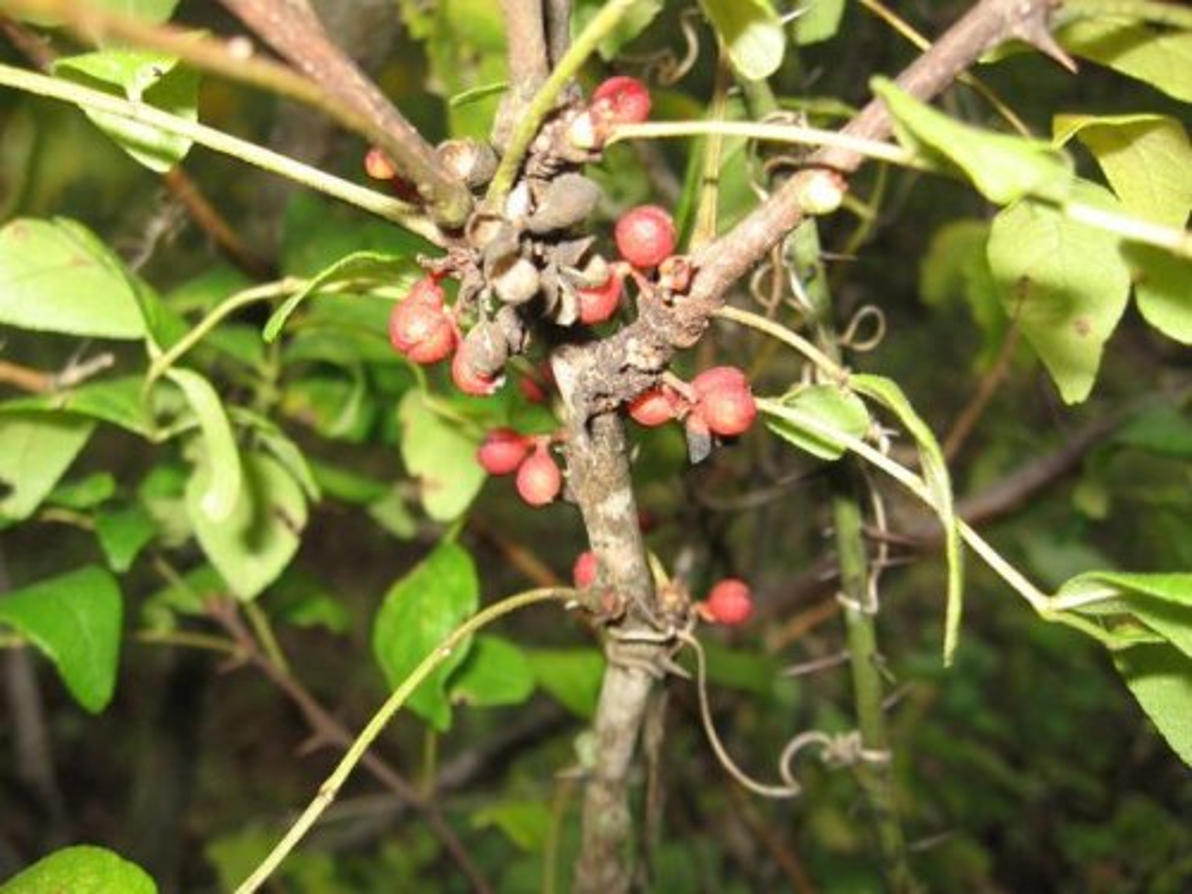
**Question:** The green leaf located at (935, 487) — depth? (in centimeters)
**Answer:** The depth is 13.1 centimeters.

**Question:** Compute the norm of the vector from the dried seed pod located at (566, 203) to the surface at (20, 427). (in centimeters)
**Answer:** Approximately 7.7 centimeters.

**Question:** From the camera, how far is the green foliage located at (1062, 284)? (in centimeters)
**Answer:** Roughly 13.9 centimeters.

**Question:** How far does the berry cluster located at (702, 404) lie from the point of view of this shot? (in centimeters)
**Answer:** About 13.6 centimeters from the camera.

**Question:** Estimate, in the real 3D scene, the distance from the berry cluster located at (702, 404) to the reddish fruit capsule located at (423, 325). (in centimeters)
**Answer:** Roughly 2.1 centimeters in a straight line.

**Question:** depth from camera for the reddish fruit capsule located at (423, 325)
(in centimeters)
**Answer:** 13.2 centimeters, roughly.

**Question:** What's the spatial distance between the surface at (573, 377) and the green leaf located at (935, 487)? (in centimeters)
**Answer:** About 2.8 centimeters, straight-line.

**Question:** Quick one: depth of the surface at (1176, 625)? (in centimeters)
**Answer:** Its depth is about 12.5 centimeters.

